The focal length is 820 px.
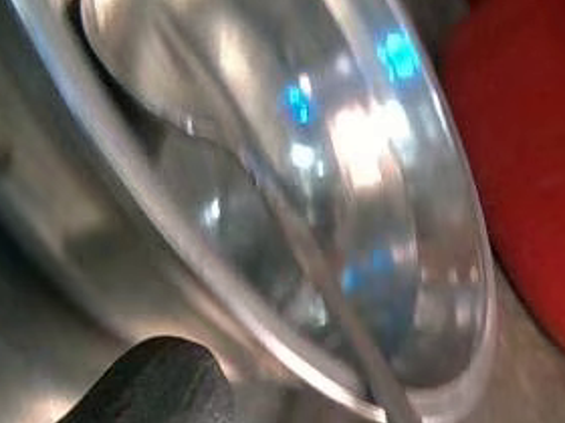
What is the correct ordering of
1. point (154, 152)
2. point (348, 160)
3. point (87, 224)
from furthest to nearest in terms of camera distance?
point (348, 160) → point (154, 152) → point (87, 224)

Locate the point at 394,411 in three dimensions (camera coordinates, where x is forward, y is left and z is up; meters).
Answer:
(0.130, -0.018, -0.033)

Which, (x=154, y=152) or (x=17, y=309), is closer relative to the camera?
(x=17, y=309)

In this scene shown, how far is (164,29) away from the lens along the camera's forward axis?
0.648 ft

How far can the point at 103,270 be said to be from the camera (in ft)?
0.397

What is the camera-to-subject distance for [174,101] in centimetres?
19.3

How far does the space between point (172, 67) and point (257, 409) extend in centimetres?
8.0

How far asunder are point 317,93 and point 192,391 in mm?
142

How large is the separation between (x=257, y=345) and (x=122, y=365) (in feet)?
0.093

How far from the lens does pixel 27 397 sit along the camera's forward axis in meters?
0.132

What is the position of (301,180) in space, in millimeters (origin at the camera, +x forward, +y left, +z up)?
(212, -5, 8)

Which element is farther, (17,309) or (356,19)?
(356,19)

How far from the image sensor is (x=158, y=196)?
106 millimetres

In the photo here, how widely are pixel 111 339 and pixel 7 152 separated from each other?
0.035 meters

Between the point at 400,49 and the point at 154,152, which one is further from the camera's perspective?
the point at 400,49

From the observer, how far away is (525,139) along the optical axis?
0.370 m

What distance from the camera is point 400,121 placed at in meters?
0.222

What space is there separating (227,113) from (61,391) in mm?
91

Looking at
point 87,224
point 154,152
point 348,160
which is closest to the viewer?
point 87,224

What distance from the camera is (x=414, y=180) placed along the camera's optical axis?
21.9 cm

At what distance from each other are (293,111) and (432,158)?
0.129ft

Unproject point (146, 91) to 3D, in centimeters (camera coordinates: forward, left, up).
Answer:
(18.6, 2.9, 2.5)

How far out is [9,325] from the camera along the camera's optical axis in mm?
133
